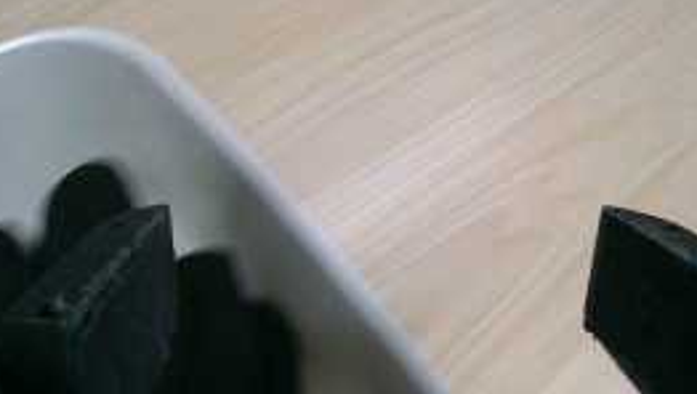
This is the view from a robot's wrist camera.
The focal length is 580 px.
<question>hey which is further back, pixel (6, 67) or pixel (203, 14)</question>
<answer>pixel (203, 14)</answer>
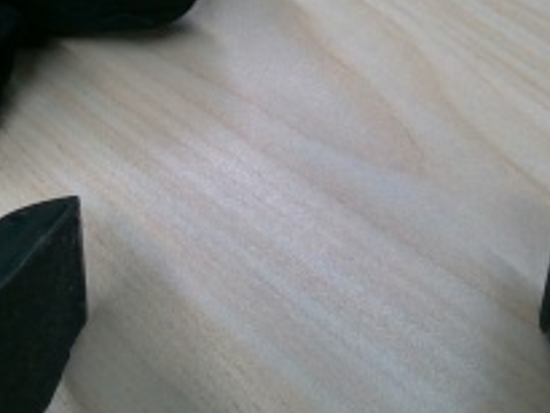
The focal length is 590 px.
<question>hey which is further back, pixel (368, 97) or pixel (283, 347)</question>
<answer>pixel (368, 97)</answer>
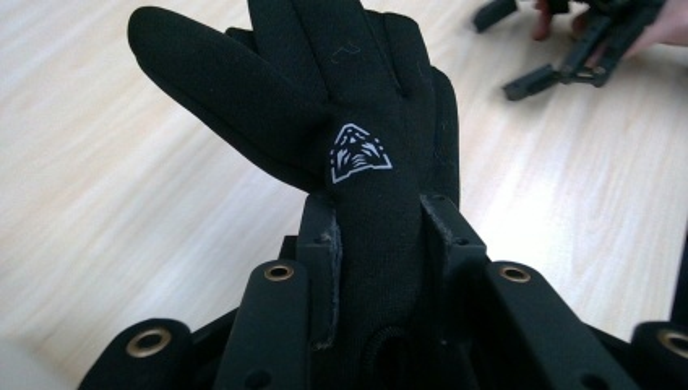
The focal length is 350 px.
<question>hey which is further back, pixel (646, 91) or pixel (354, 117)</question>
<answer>pixel (646, 91)</answer>
